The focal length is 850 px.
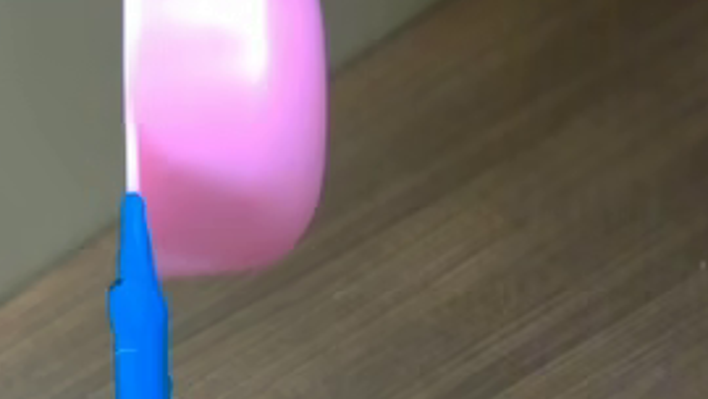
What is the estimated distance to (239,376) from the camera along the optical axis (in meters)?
0.493

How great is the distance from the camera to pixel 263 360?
0.496 meters

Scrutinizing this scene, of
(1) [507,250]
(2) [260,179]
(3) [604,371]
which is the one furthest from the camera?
(1) [507,250]

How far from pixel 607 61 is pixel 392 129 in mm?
137

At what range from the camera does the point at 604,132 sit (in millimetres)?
545

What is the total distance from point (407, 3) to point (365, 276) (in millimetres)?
214

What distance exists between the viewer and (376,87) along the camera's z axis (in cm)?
60.3

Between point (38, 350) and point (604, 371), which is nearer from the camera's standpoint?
point (604, 371)

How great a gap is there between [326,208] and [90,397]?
189mm

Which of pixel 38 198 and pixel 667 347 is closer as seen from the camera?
pixel 667 347

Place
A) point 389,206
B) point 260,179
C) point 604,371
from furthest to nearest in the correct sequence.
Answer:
point 389,206
point 604,371
point 260,179

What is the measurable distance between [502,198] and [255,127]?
16.10 inches

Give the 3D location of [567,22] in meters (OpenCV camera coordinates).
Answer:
(0.136, -0.118, 0.604)

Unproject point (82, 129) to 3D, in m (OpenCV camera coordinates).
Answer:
(-0.171, -0.044, 0.516)

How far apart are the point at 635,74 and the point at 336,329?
0.242 m

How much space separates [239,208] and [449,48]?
49.0 centimetres

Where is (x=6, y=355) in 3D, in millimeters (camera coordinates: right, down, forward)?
(-228, 104, 531)

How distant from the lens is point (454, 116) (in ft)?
1.883

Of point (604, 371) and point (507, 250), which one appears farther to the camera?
point (507, 250)

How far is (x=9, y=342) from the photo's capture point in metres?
0.536

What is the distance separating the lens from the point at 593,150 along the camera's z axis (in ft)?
1.768

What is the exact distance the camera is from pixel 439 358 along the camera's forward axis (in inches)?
18.87

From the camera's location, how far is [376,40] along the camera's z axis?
62.6cm
